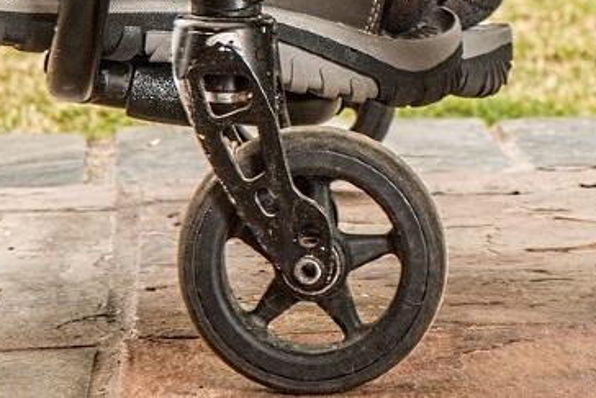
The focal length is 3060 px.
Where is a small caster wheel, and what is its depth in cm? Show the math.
Location: (349, 298)
Edge pixels: (212, 348), (424, 192)
Size in the image = √((424 − 212)² + (348 − 192)²) = 263 px
Real size ≈ 9.8 cm
Depth = focal length × real size / size in the image = 3060 × 9.8 / 263 = 114.0 cm
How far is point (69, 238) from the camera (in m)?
1.346
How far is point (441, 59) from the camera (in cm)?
120.3
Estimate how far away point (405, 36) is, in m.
1.212
